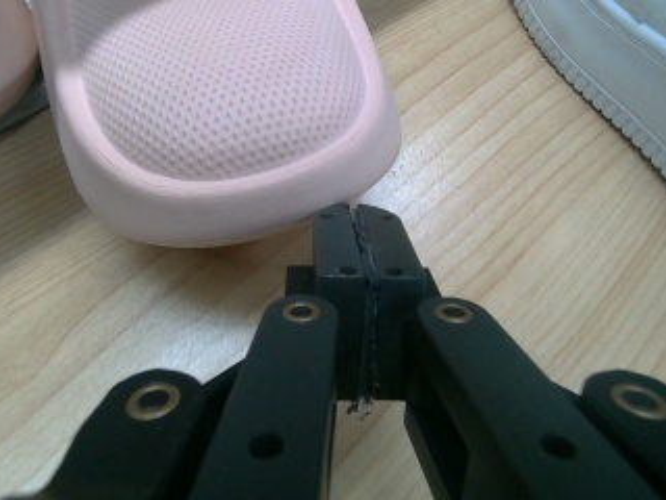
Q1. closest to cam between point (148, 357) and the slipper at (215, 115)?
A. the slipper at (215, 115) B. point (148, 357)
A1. A

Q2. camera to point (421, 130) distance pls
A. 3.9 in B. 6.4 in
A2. B

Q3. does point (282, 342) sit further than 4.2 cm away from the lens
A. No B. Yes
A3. B

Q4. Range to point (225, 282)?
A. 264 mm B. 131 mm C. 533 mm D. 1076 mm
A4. B

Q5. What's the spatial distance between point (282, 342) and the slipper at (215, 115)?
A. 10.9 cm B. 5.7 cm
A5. B

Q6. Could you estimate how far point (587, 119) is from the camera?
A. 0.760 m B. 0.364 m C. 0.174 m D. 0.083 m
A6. C

